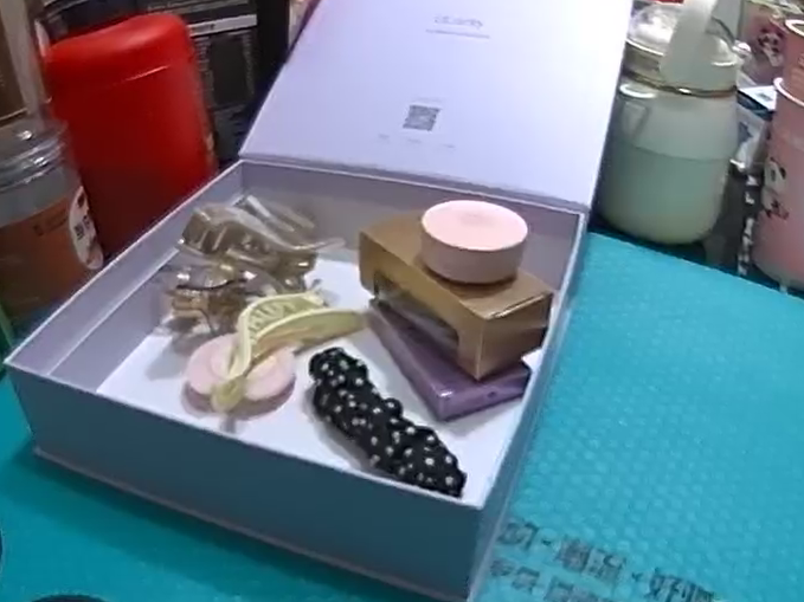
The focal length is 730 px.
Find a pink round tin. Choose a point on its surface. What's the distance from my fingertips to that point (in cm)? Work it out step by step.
Where the fingertips would meet: pixel (403, 597), depth ≈ 12.9 cm
Pink round tin: pixel (475, 241), depth ≈ 32.1 cm
Ahead = object depth - fingertip depth = 32.1 - 12.9 = 19.2 cm
Right of the fingertips ≈ 3.4 cm
Down from the fingertips ≈ -10.6 cm
Distance = sqrt(ahead^2 + right^2 + down^2) = sqrt(19.2^2 + 3.4^2 + (-10.6)^2) = 22.2 cm
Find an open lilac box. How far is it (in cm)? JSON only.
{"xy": [248, 472], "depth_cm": 26.9}
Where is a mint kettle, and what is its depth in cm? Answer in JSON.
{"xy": [674, 147], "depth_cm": 42.6}
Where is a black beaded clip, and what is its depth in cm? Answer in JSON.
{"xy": [390, 431], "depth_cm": 31.1}
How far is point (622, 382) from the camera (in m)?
0.37
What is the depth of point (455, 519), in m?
0.24
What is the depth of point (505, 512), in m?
0.31
